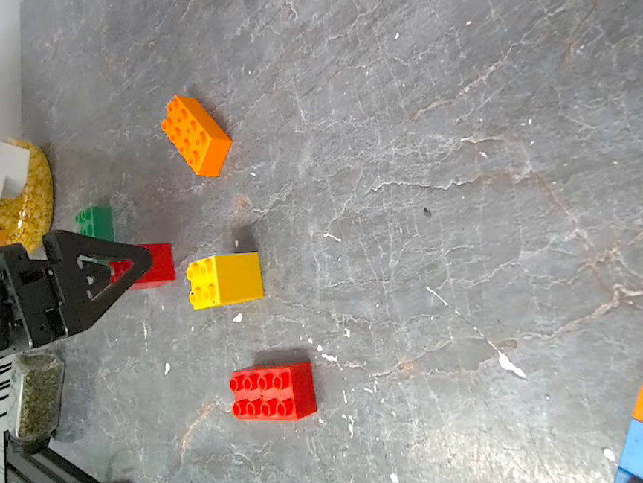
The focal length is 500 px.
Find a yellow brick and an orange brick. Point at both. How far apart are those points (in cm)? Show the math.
Yellow brick: pixel (225, 277), depth ≈ 35.0 cm
Orange brick: pixel (200, 141), depth ≈ 38.1 cm
Difference in the image plane ≈ 9.8 cm
Depth difference = 38.1 − 35.0 = 3.1 cm
Total distance = √(difference in the image plane² + depth difference²) = √(9.8² + 3.1²) = 10.3 cm
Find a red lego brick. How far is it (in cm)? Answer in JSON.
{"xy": [274, 395], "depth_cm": 33.3}
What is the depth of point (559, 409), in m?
0.236
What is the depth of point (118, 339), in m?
0.503
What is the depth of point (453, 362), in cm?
27.1
